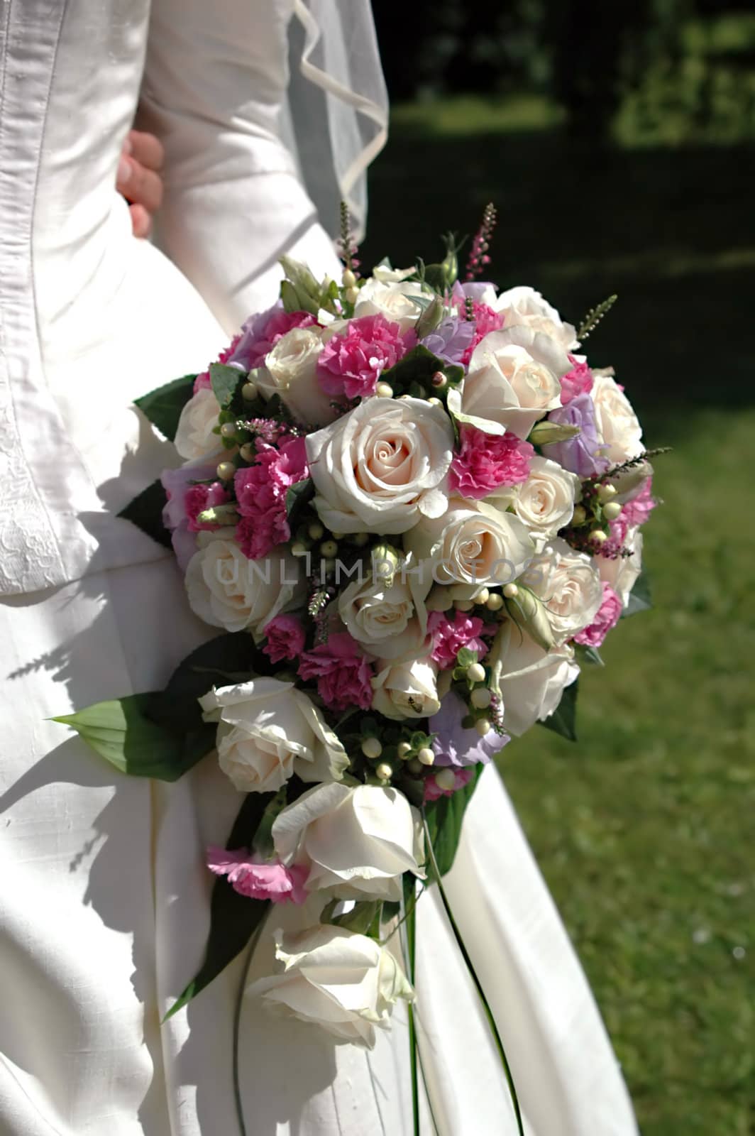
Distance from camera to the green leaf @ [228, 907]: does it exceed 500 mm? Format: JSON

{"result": true}

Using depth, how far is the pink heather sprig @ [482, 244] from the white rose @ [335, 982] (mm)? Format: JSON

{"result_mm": 366}

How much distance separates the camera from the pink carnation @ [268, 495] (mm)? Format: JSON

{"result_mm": 807}

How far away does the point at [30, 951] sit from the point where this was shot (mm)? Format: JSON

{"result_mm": 804}

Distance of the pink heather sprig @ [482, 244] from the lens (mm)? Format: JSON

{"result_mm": 894}

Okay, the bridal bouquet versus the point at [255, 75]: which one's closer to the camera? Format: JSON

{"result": "bridal bouquet"}

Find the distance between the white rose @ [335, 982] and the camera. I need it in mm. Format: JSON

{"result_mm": 817}

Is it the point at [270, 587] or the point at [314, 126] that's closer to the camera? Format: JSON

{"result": "point at [270, 587]"}

